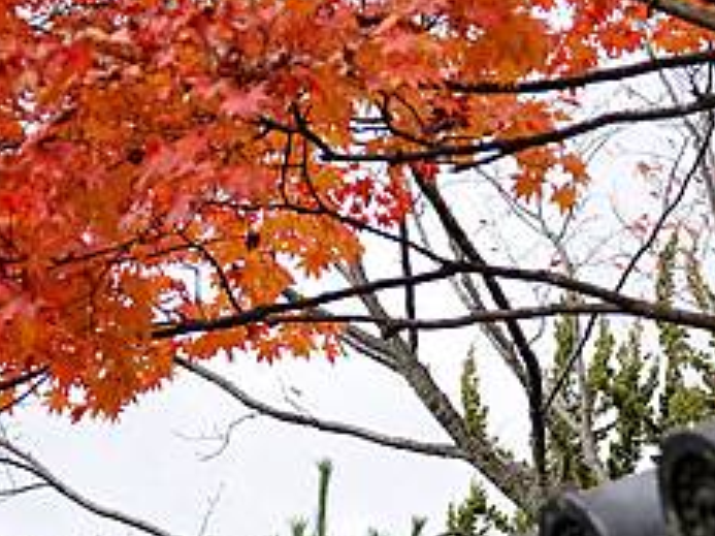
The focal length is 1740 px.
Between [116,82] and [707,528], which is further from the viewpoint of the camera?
[116,82]

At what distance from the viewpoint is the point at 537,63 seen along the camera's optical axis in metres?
7.24

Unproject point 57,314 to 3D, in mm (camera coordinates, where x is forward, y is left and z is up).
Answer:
(6999, 1176, -177)

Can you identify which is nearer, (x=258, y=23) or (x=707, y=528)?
(x=707, y=528)

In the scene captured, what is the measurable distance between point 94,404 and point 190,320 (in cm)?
103

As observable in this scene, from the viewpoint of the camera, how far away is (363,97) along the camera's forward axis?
6.18 m

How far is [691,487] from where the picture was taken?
115 inches

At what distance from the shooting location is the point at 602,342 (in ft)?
57.0

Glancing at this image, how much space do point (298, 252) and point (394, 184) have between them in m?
0.95

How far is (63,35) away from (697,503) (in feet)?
13.5

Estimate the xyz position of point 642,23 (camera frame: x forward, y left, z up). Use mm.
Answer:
(10382, -1725, 1481)

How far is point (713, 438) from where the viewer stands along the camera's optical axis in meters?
2.80

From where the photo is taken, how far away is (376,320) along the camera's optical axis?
23.1ft

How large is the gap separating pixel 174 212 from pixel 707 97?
2555 mm

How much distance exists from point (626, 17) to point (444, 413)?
2.97 metres

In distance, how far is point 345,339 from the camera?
12053 millimetres

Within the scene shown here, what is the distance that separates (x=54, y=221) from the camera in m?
6.45

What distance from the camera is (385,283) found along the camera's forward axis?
698 centimetres

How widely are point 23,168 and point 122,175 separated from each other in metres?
0.35

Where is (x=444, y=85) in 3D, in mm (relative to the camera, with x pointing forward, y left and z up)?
(7136, -357, 753)
